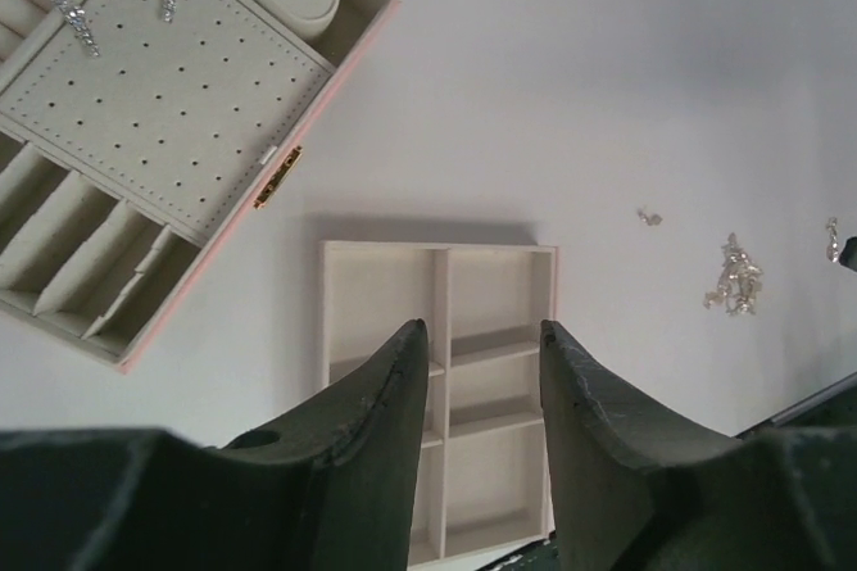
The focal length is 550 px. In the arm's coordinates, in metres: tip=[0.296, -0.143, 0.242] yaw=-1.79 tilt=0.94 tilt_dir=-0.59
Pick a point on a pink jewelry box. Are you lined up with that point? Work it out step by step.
Pink jewelry box: at (116, 153)
Where the gripper would land if it went straight down: (332, 285)
Error right in the image ≈ -0.105 m
Error up in the image ≈ 0.066 m
Image right, in the arm's axes = (cos(yaw), sin(yaw)) = (cos(-1.79), sin(-1.79)) = (-0.217, -0.976)
Image up, in the arm's axes = (-sin(yaw), cos(yaw)) = (0.976, -0.217)
Move = error right × image right + error up × image up = -0.105 × (-0.217, -0.976) + 0.066 × (0.976, -0.217) = (0.087, 0.088) m
Target = tip + move = (0.296, -0.143) + (0.087, 0.088) = (0.383, -0.055) m
Length of the move = √(0.087² + 0.088²) = 0.124 m
Lined up (within 0.02 m)? 0.124 ≥ 0.02, so no
